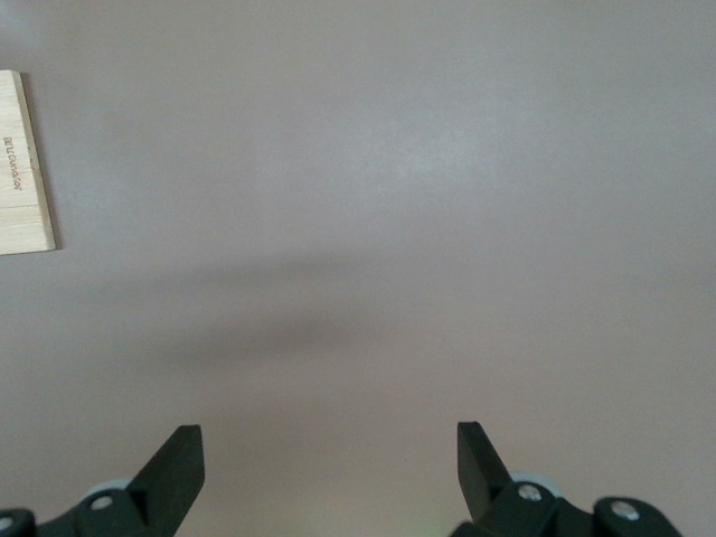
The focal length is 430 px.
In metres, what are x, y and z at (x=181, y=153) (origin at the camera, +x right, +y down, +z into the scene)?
(-0.245, -0.160, 0.591)

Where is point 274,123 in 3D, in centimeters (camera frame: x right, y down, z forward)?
(-11.7, -19.9, 58.5)

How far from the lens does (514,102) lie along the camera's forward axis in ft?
1.908

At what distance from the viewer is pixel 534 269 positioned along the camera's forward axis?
2.034ft

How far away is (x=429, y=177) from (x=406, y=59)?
6.18 inches

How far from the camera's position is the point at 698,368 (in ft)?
2.119

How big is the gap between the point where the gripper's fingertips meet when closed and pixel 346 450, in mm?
546

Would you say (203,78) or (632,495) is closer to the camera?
(203,78)

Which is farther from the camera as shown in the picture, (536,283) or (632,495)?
(632,495)

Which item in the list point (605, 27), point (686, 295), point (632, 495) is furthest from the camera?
point (632, 495)

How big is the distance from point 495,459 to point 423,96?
544 millimetres

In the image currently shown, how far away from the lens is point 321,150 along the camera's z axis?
59.2cm

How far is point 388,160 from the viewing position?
0.594m

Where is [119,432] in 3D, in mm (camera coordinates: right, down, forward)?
(-369, 248, 656)

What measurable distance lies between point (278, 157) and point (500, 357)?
432 mm

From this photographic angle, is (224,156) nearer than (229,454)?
Yes

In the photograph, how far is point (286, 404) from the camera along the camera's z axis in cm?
65.1

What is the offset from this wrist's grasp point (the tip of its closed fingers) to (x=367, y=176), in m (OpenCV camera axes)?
(0.020, -0.189, 0.434)

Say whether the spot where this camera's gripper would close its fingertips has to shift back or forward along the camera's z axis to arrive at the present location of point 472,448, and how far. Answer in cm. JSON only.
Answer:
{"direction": "back", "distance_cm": 3.4}

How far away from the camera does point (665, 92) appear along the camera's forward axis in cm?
57.9

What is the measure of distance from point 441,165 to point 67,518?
1.839 feet

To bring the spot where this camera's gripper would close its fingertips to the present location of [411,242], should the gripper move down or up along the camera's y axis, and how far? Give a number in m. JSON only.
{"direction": "up", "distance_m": 0.099}

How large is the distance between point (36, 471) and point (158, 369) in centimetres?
26.0

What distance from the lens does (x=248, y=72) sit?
1.884ft

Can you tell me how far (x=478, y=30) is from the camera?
566 millimetres

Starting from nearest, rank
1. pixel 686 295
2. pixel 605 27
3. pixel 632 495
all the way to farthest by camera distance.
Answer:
pixel 605 27, pixel 686 295, pixel 632 495

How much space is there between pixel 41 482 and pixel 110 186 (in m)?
0.476
